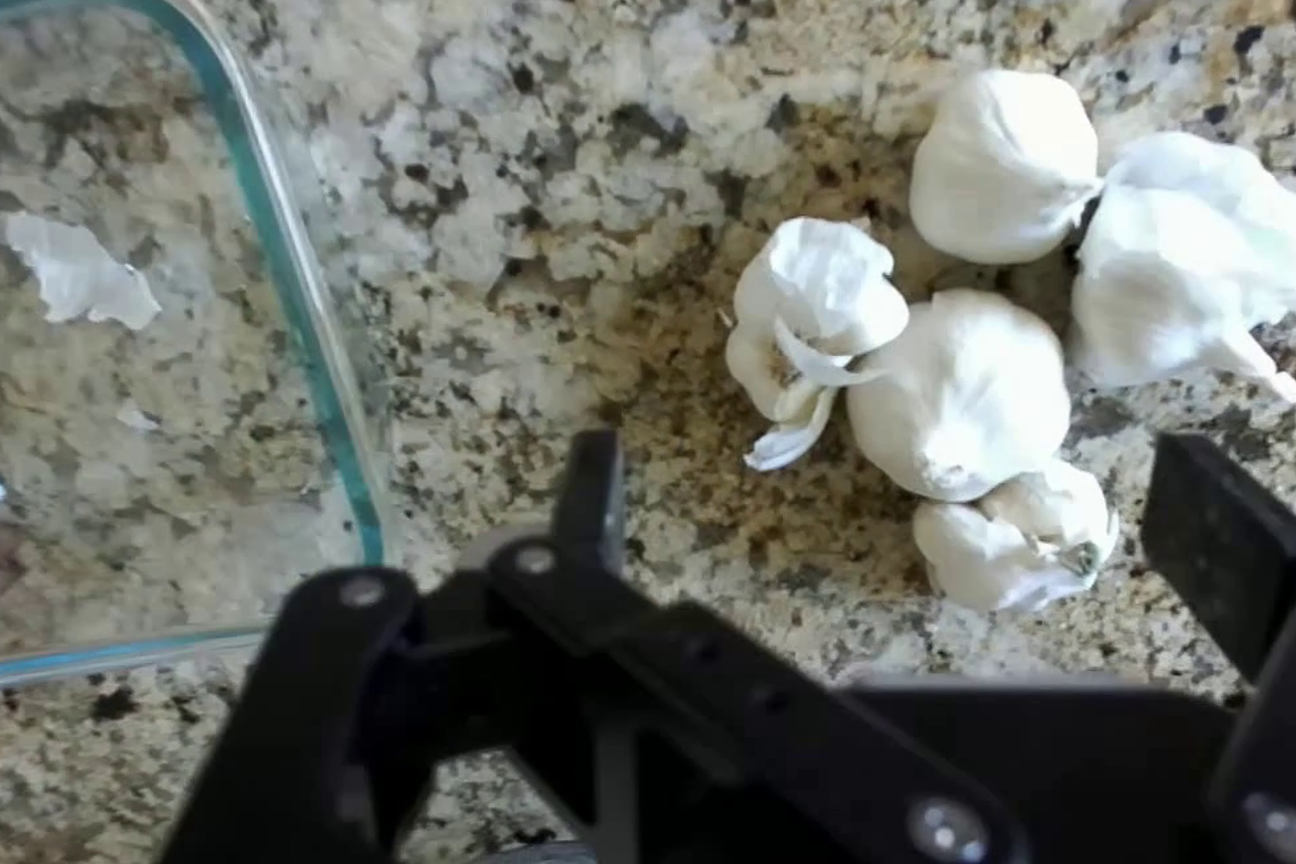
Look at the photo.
To bring the whitish garlic bulb seen at (1004,187) to the bowl seen at (123,425), is the motion to the right or to the left in the image? left
Is the whitish garlic bulb seen at (1004,187) too wide for a parallel gripper with a 3 centimeters stroke? Yes or no? yes
To reach the bowl seen at (123,425), which vertical direction in the picture must the whitish garlic bulb seen at (1004,187) travel? down
